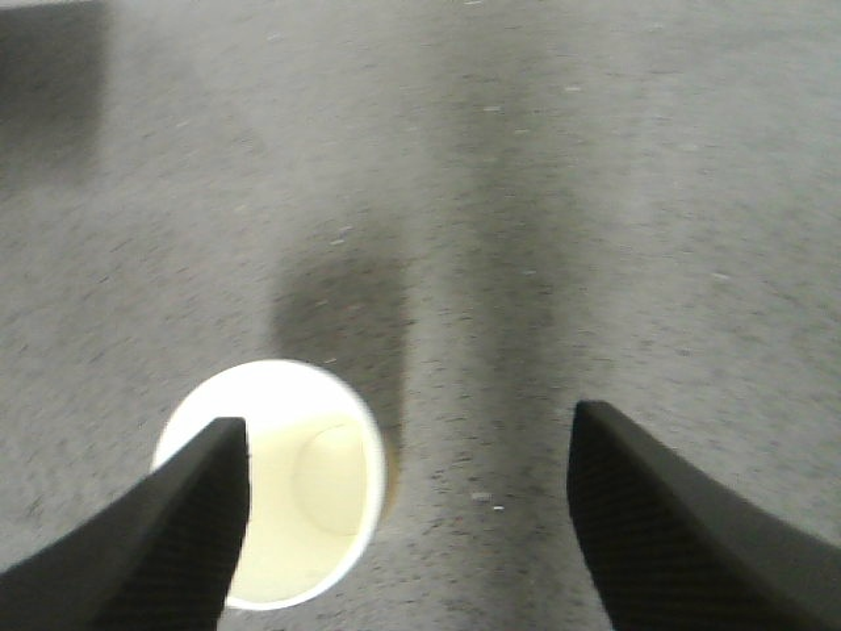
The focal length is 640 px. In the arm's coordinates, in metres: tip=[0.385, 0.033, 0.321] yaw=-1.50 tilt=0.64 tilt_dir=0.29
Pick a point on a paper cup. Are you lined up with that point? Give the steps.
Paper cup: at (317, 466)
Where the gripper would land if lowered vertically: (464, 452)
Error right in the image ≈ -0.084 m
Error up in the image ≈ -0.009 m
Image right, in the arm's axes = (cos(yaw), sin(yaw)) = (cos(-1.50), sin(-1.50)) = (0.071, -0.997)
Image up, in the arm's axes = (-sin(yaw), cos(yaw)) = (0.997, 0.071)
Move = error right × image right + error up × image up = -0.084 × (0.071, -0.997) + (-0.009) × (0.997, 0.071) = (-0.015, 0.083) m
Target = tip + move = (0.385, 0.033) + (-0.015, 0.083) = (0.370, 0.116) m
Length of the move = √((-0.015)² + 0.083²) = 0.084 m
Lined up (within 0.02 m)? 0.084 ≥ 0.02, so no
